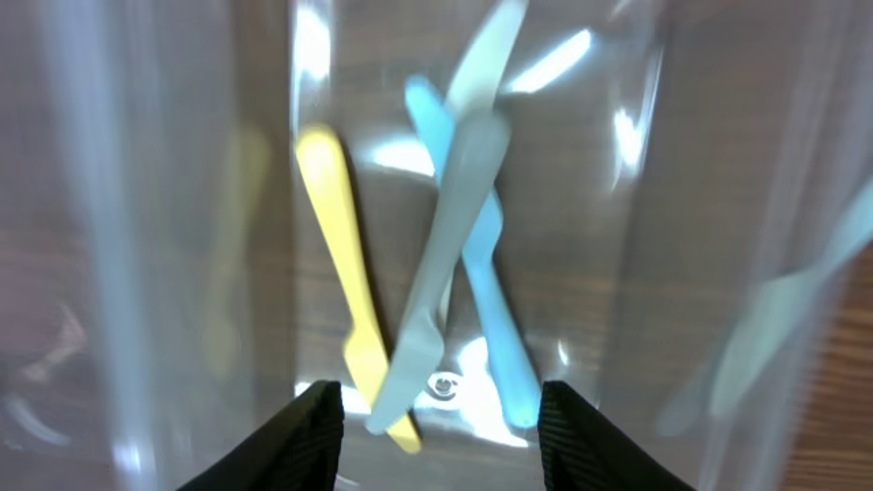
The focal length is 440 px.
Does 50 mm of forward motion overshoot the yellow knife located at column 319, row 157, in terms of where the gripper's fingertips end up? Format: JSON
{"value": false}
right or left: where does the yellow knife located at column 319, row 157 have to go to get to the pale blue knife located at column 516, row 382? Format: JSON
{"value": "right"}
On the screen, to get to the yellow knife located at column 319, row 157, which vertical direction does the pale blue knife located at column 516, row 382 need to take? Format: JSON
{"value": "up"}
